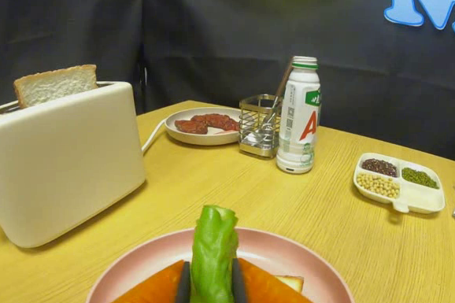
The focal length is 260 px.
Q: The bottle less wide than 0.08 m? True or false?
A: true
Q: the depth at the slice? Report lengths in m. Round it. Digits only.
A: 0.23
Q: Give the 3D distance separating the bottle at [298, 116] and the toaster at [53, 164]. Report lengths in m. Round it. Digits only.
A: 0.32
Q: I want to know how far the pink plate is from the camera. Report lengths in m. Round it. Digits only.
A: 0.20
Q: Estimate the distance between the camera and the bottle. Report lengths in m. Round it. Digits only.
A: 0.35
